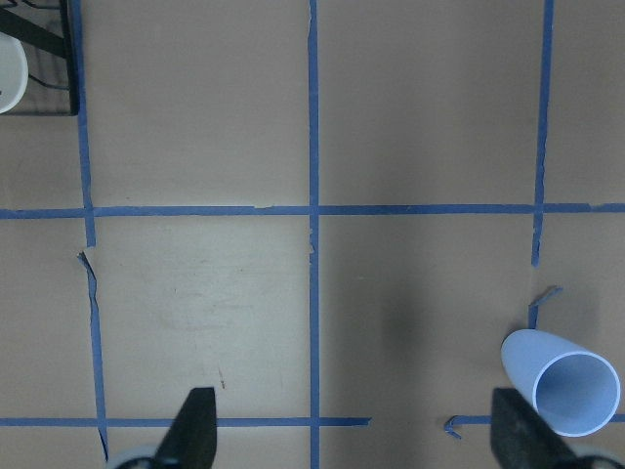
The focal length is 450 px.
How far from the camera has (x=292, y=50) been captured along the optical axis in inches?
18.27

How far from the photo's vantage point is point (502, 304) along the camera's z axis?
495 millimetres

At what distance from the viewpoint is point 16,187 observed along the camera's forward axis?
1.570ft

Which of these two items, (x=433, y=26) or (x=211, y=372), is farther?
(x=211, y=372)

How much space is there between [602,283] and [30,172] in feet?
2.049

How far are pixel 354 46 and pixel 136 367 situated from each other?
0.418 meters

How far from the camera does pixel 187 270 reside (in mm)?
490

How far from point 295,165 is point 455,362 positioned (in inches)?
10.96

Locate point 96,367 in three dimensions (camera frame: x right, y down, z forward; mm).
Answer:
(-243, 146, 502)

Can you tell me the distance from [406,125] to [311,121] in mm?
100

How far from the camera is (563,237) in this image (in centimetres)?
48.6

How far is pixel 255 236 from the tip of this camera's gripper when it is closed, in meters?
0.339

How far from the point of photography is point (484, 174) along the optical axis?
18.86 inches

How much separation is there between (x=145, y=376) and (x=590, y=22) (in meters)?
0.604

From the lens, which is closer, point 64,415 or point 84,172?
point 84,172

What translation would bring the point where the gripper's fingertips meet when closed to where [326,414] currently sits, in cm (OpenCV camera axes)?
(0.1, 14.3, 34.9)

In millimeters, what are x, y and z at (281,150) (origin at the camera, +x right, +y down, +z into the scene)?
(-35, -90, 476)

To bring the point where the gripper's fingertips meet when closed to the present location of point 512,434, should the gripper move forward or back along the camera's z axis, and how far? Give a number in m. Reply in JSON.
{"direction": "back", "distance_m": 0.031}

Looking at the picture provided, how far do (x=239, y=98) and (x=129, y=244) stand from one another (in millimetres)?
195

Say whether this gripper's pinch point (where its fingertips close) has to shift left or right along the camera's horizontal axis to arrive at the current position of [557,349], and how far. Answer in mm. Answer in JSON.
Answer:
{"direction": "right", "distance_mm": 207}

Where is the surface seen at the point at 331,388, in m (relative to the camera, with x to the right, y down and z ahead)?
(0.018, 0.169, 0.505)

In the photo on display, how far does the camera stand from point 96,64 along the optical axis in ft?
1.525

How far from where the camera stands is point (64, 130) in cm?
47.2

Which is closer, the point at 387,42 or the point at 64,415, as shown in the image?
the point at 387,42

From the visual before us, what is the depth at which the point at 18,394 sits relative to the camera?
50.5 centimetres
